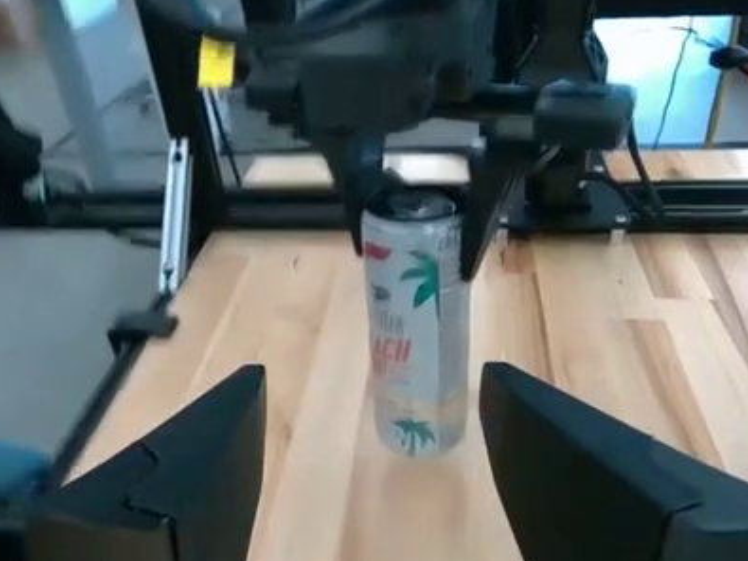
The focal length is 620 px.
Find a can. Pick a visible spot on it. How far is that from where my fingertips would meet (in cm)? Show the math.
Where the fingertips would meet: at (382, 384), depth ≈ 10.9 cm
Can: at (413, 343), depth ≈ 32.9 cm
Forward = object depth - fingertip depth = 32.9 - 10.9 = 22.0 cm
Right of the fingertips ≈ 3.8 cm
Down from the fingertips ≈ 1.6 cm
Distance = √(forward² + right² + down²) = √(22.0² + 3.8² + 1.6²) = 22.4 cm
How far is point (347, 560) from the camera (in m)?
0.353
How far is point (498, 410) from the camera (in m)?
0.097
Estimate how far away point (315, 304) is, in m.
0.555
